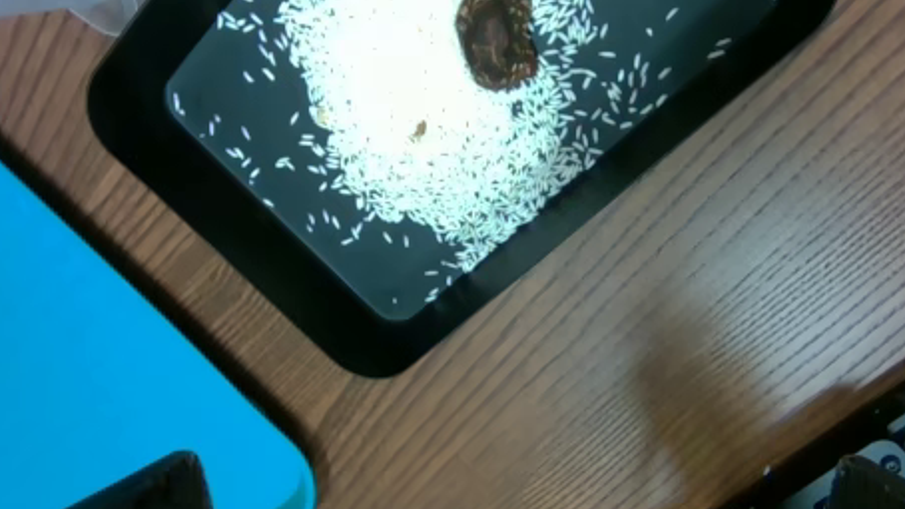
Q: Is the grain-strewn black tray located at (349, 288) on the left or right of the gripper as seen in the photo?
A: Left
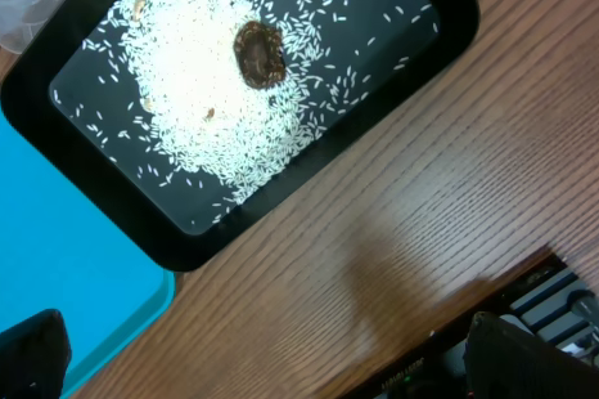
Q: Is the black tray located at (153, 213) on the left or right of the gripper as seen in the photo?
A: Left
